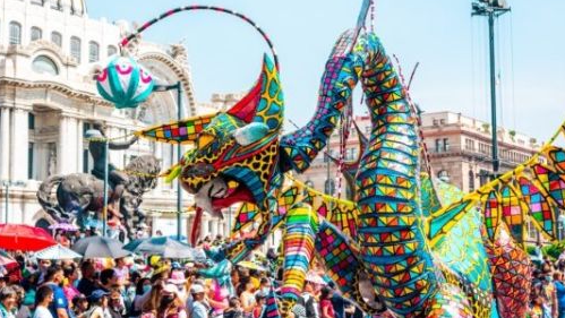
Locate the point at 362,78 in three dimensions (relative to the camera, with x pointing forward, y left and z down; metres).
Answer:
(6.43, -0.55, -0.55)

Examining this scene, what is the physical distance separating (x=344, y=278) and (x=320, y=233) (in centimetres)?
39

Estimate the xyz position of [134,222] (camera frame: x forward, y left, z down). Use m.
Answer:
(37.60, 6.10, 2.61)

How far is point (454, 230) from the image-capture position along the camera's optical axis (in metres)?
6.98

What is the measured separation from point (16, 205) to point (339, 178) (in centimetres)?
5382

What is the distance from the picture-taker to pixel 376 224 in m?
6.16

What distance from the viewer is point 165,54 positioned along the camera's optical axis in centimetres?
7202

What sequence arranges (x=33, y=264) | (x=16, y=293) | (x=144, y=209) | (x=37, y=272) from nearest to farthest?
1. (x=16, y=293)
2. (x=37, y=272)
3. (x=33, y=264)
4. (x=144, y=209)

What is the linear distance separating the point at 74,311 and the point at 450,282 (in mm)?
8607

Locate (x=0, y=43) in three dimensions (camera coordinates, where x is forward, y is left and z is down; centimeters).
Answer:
(6838, 2128, -874)

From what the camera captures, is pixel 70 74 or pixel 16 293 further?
pixel 70 74

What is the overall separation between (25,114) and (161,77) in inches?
583

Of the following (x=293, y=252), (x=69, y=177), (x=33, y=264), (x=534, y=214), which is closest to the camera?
(x=293, y=252)

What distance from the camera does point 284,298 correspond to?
570 centimetres

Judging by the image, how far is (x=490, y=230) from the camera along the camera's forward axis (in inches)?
298

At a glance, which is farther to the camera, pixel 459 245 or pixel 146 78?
pixel 146 78

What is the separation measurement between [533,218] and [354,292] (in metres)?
1.73

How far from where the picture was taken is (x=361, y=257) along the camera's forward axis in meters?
6.33

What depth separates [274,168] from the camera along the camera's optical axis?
20.2 ft

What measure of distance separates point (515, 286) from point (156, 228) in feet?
195

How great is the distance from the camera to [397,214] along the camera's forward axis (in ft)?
20.1

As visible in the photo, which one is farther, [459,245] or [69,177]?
[69,177]

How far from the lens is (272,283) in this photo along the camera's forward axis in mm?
6535
